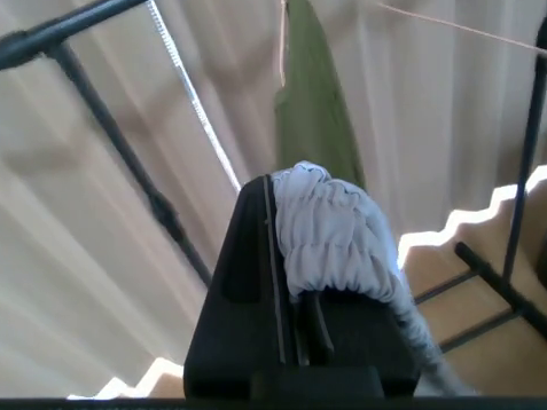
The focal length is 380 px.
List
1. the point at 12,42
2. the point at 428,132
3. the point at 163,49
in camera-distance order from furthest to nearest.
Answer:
the point at 428,132 > the point at 163,49 > the point at 12,42

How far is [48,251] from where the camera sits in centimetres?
75.2

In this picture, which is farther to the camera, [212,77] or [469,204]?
[469,204]

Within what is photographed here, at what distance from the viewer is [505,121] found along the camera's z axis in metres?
1.023

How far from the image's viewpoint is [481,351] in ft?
3.406

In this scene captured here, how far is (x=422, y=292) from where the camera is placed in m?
1.180

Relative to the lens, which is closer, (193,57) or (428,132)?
(193,57)

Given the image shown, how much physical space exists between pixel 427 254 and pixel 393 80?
2.182 ft

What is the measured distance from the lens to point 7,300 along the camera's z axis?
779 millimetres

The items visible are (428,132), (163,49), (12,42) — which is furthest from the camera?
(428,132)

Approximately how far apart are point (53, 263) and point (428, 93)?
919 millimetres

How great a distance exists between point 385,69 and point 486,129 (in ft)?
1.335

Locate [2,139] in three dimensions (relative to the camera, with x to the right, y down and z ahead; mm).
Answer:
(-457, -112, 598)

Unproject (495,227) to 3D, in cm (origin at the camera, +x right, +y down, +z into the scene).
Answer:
(72.9, 7.3, 126.4)

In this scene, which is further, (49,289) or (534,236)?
(534,236)

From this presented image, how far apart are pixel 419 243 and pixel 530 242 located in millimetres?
336

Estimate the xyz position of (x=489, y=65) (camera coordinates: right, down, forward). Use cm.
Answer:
(50.0, -32.5, 89.2)

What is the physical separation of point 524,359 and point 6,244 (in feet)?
4.148

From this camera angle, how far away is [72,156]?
65.5 centimetres

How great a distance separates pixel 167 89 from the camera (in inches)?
25.97

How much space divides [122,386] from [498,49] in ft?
4.524

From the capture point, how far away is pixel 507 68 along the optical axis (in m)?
0.916

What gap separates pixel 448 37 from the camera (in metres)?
0.808
